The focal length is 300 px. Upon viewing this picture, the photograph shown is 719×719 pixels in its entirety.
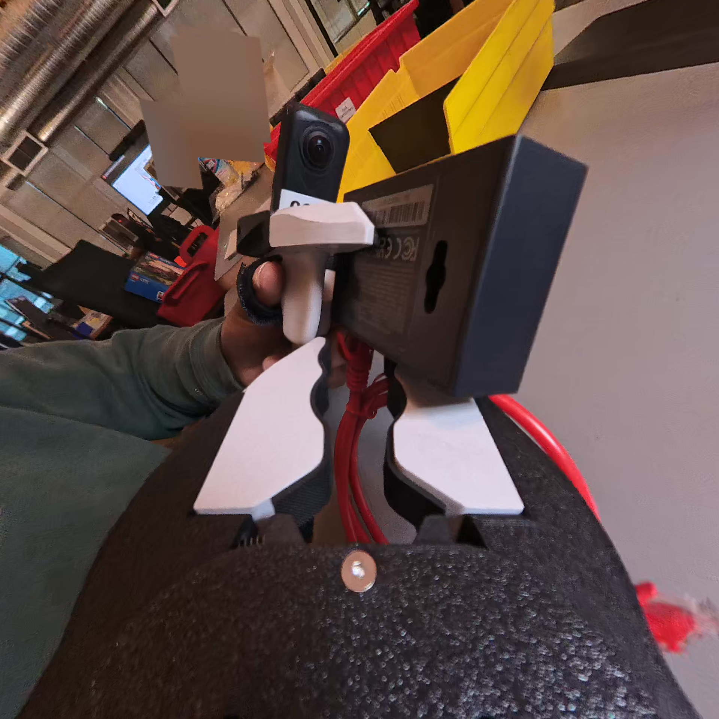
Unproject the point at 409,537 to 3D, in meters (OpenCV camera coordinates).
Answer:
(0.029, 0.104, 0.177)

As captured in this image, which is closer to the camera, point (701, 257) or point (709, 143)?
point (701, 257)

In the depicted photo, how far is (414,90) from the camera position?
0.483 m

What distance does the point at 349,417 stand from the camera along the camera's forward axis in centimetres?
14.4

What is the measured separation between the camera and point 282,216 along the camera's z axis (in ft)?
0.384

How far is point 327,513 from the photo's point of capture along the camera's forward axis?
0.713 ft

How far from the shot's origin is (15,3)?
3.161 metres

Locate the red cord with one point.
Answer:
(352, 447)

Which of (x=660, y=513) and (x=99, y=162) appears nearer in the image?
(x=660, y=513)

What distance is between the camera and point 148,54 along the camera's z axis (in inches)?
179.72

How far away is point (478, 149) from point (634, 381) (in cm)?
15.7

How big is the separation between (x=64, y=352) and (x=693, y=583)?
0.465 meters

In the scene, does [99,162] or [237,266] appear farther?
[99,162]

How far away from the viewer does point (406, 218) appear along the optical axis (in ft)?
0.280

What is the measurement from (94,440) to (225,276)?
48.4 cm

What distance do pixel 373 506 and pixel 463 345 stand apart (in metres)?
0.169

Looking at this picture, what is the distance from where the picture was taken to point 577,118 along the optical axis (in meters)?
0.301

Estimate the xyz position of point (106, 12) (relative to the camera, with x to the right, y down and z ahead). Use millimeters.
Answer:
(-3113, -4269, 3712)
